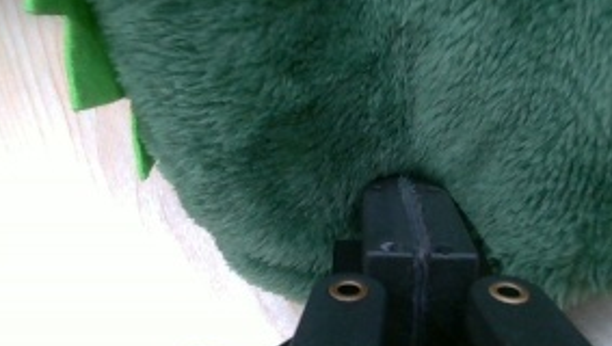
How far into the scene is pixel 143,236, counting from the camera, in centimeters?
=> 13.5 cm
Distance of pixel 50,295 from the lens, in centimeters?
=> 13.4 cm
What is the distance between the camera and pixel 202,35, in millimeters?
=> 89 mm
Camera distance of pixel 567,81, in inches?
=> 2.8 in
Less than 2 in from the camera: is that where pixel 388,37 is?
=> no
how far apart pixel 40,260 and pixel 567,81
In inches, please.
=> 5.5 in
